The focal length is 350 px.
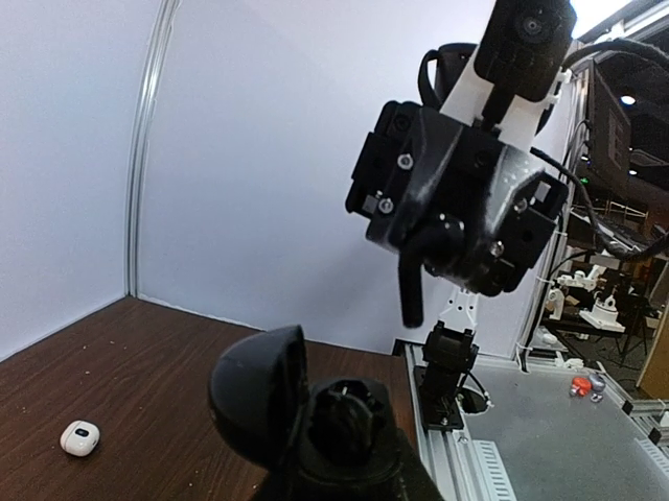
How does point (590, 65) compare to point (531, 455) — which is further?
point (590, 65)

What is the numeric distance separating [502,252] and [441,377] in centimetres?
46.1

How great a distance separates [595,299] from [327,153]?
1.156 m

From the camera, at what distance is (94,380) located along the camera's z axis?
1.461ft

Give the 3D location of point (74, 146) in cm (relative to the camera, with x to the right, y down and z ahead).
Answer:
(-55.2, -23.4, 54.9)

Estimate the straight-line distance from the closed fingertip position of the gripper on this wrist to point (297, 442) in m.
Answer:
0.038

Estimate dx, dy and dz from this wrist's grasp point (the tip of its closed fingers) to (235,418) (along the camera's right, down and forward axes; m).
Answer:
(-0.022, -0.022, -0.032)

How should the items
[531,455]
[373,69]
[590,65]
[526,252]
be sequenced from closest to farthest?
[526,252], [531,455], [590,65], [373,69]

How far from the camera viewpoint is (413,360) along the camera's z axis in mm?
734

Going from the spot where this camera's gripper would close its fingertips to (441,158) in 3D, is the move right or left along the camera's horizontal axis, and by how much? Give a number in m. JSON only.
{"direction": "right", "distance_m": 0.030}

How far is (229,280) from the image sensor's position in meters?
0.808

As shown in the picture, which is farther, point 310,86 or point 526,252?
point 310,86

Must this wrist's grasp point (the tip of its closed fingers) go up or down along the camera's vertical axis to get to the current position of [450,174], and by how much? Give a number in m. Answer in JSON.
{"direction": "up", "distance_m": 0.092}

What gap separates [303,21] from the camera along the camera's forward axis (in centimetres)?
67.8

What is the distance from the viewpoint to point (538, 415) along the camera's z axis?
54.9 cm

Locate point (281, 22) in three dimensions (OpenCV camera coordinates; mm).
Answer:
(-145, -557, 683)

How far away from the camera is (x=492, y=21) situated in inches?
4.49

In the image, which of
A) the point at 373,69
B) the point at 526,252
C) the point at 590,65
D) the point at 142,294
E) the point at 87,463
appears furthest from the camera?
the point at 142,294

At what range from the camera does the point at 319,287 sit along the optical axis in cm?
79.0

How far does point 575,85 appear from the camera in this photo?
620 mm

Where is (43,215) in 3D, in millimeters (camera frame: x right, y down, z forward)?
(-578, -87, 502)

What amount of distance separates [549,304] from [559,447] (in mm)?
753

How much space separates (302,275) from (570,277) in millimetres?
942

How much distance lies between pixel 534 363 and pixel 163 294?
0.968 meters

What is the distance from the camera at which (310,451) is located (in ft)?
0.194

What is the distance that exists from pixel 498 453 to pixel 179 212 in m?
0.834

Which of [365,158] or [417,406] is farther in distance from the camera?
[417,406]
